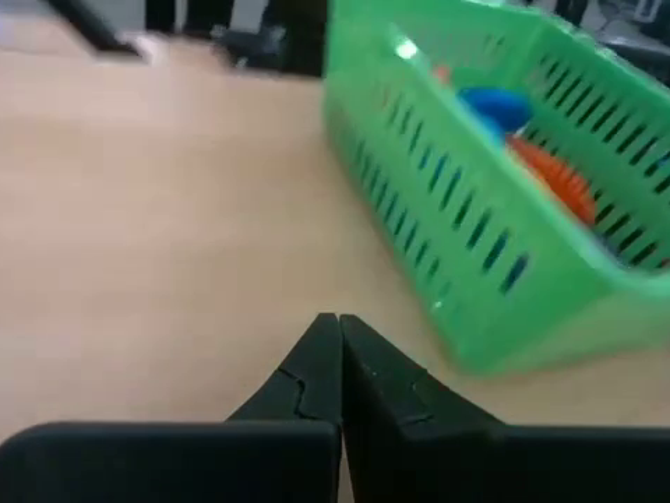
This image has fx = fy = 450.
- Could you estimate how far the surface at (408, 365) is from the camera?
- 7.8 cm
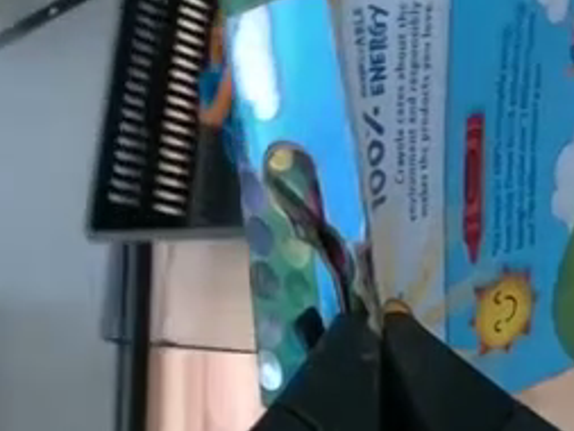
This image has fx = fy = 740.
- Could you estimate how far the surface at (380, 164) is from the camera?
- 11.5 cm
